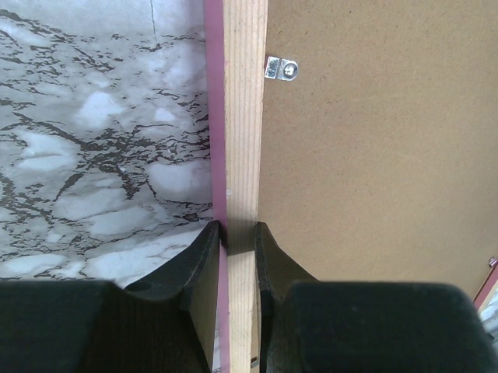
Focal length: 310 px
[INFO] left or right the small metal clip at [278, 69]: right
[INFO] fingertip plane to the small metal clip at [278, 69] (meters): 0.04
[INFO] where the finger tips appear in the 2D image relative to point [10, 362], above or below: above
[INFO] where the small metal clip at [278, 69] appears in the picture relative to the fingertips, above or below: above
